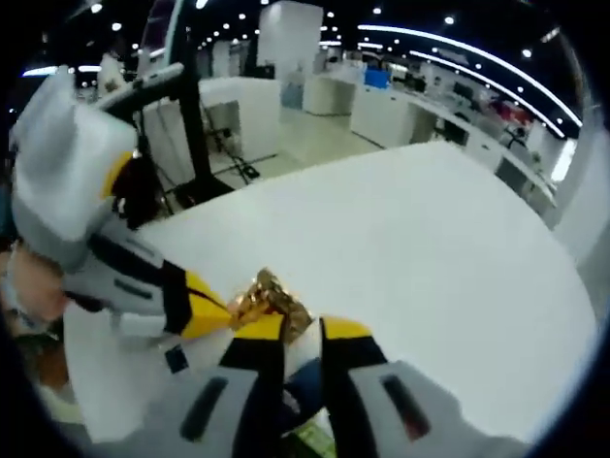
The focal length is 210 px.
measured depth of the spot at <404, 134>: 204.0 centimeters.
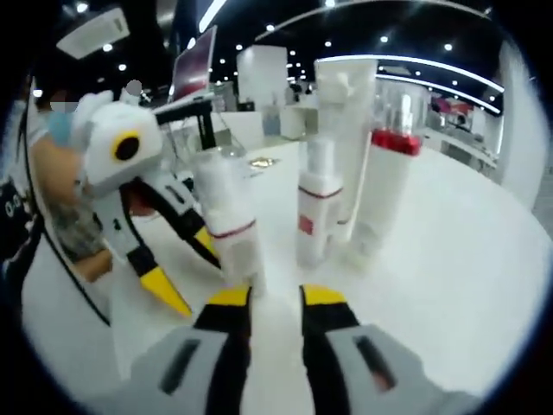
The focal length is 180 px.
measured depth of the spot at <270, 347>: 10.5 centimeters.
